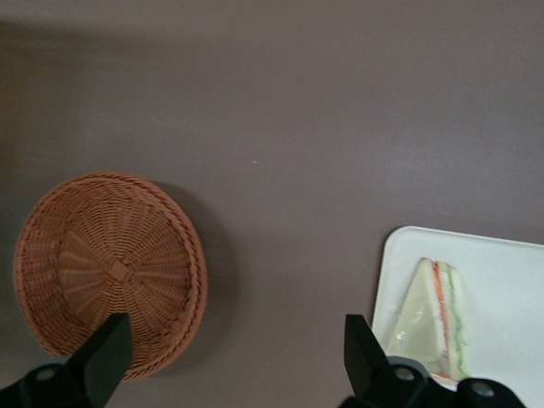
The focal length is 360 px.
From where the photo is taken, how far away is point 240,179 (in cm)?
52.1

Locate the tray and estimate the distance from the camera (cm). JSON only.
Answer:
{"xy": [519, 291], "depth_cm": 47.2}

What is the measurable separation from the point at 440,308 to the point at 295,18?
1.388 feet

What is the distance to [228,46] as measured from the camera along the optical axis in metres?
0.517

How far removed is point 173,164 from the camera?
534 mm

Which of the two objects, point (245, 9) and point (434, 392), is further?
point (245, 9)

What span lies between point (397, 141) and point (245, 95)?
0.719 feet

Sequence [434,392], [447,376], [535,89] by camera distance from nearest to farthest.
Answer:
[434,392], [447,376], [535,89]

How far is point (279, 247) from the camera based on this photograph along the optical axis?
51.7cm

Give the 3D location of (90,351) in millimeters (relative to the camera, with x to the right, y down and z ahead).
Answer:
(-59, 48, 116)

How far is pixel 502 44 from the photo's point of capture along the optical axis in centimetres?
46.5

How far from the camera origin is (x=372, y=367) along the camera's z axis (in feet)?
0.369

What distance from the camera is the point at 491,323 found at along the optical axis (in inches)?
18.87

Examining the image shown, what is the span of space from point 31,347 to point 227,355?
1.077ft

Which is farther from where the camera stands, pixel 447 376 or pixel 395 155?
pixel 395 155

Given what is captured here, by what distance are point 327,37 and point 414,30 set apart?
11.3 cm

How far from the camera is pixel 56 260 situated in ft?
1.815

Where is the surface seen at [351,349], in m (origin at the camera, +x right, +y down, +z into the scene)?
(0.030, 0.054, 0.136)
